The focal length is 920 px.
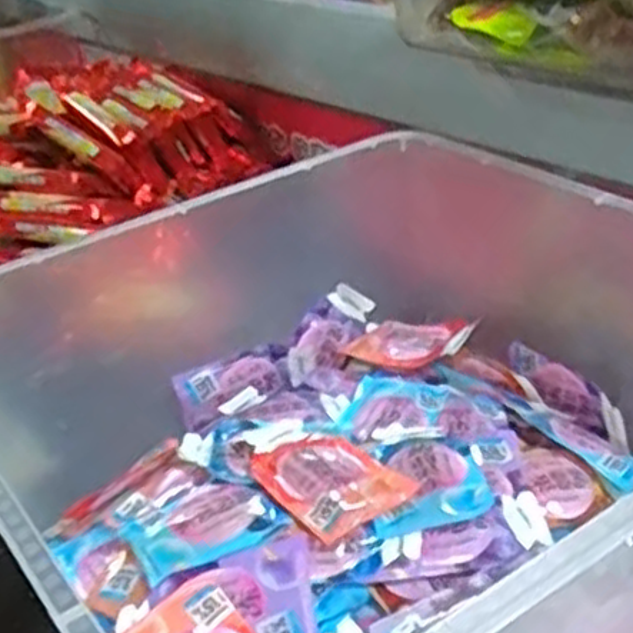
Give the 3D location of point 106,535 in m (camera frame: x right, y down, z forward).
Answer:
(-0.094, 0.098, 0.407)

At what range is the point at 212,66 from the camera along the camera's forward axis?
0.836 metres

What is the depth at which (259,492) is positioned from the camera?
397 mm

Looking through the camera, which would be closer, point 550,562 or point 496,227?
point 550,562

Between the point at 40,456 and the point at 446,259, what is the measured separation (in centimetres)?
27.6

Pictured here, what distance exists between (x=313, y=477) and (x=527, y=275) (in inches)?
10.46

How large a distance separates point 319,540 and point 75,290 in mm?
369

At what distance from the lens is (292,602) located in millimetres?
338

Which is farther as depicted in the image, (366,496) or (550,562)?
(366,496)

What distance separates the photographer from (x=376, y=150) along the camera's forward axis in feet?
1.736

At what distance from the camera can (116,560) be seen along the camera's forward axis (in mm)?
388

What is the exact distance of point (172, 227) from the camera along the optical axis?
27.84 inches

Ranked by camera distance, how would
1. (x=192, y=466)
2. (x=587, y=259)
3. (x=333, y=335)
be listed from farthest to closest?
1. (x=587, y=259)
2. (x=333, y=335)
3. (x=192, y=466)

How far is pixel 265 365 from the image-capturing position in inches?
19.74

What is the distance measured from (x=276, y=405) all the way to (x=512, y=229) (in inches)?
8.17

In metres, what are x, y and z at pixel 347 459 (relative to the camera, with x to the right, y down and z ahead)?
(0.014, 0.063, 0.398)

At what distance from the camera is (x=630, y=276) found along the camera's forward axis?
0.583m

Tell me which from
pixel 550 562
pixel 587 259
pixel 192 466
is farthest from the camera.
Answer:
pixel 587 259

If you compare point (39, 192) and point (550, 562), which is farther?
point (39, 192)

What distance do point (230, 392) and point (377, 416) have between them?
90 mm

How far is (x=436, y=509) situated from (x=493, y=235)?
0.257 metres

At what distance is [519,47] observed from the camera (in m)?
0.482

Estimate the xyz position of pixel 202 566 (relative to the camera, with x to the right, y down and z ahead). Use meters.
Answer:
(-0.045, 0.099, 0.360)
